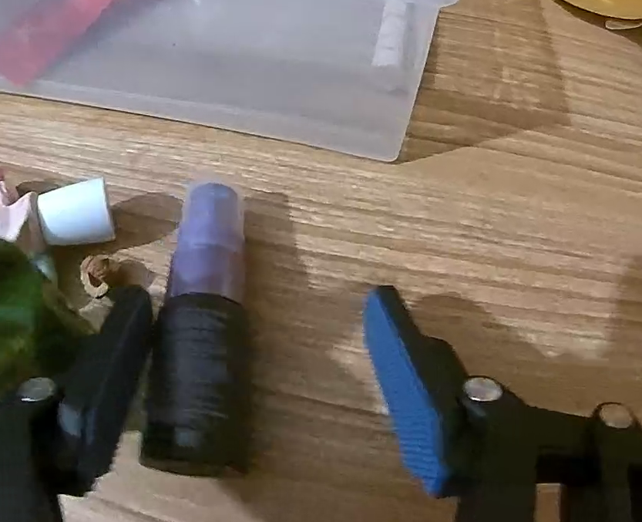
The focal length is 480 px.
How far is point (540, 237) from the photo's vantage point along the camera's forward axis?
15.9cm

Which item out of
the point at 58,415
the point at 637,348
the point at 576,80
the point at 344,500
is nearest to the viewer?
the point at 58,415

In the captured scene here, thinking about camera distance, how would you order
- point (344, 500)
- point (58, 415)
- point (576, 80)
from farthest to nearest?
point (576, 80) > point (344, 500) > point (58, 415)

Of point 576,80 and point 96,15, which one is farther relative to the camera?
point 576,80

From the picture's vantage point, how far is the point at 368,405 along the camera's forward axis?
0.13 meters

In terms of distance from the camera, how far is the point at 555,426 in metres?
0.08

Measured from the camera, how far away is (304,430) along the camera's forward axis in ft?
0.42

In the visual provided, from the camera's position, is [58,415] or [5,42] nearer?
[58,415]

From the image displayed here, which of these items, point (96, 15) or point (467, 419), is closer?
point (467, 419)

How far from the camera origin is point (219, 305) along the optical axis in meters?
0.12

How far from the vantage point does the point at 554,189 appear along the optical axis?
17.0 centimetres

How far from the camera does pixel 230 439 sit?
104 mm

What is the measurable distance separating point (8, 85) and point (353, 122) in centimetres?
16.7

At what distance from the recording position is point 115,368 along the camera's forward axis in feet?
0.27

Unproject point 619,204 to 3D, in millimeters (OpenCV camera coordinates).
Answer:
(123, -17, 167)

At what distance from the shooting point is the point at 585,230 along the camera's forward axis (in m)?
0.16

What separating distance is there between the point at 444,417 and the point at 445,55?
0.18 metres

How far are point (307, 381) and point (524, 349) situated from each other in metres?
0.07

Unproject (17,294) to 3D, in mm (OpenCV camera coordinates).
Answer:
(-67, 10, 91)

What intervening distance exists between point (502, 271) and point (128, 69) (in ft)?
0.50

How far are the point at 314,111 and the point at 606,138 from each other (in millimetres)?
137

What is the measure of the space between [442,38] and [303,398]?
181 millimetres

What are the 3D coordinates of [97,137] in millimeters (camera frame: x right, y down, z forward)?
(-92, -49, 176)
